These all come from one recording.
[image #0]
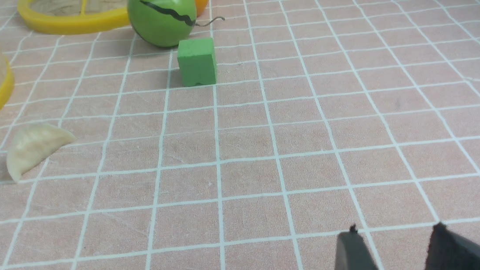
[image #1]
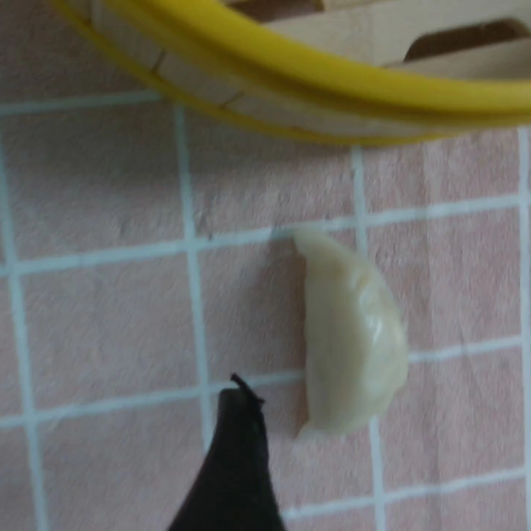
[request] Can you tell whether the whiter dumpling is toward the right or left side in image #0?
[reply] left
